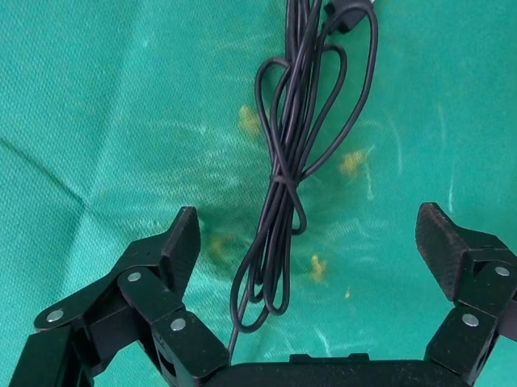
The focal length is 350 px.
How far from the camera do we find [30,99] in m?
0.138

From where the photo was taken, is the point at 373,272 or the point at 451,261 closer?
the point at 451,261

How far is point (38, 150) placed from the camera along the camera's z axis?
0.142 m

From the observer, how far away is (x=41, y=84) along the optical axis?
0.452 feet

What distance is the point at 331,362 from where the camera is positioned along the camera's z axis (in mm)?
68

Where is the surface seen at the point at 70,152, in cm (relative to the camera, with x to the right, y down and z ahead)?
(-7.4, -1.6, 14.5)

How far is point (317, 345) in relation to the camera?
19.5 cm

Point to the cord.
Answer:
[288, 177]

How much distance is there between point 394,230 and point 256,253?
8.5 centimetres

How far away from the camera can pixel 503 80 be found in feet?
0.630

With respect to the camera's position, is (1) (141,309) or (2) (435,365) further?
(1) (141,309)

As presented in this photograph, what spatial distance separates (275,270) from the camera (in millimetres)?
160

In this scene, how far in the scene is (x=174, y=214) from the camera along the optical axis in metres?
0.160

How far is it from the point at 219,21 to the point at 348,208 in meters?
0.107

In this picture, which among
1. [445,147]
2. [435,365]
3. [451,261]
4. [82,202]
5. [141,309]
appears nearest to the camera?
[435,365]

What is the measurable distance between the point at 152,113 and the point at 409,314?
18.4cm

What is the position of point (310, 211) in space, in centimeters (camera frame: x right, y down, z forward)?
(2.7, 0.9, 17.7)

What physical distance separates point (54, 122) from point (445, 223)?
0.154m
